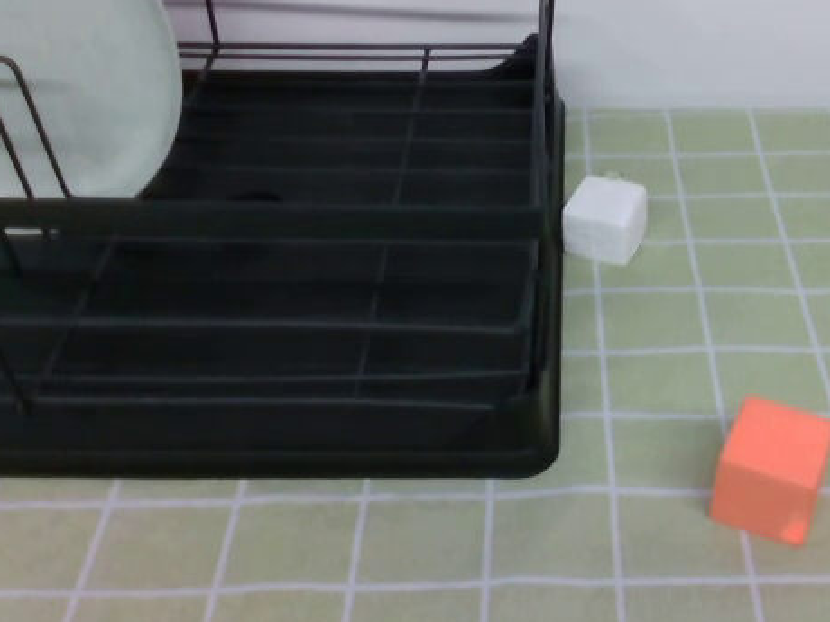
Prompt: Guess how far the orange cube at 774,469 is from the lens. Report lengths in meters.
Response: 0.420 m.

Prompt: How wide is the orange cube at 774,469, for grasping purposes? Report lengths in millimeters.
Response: 39 mm.

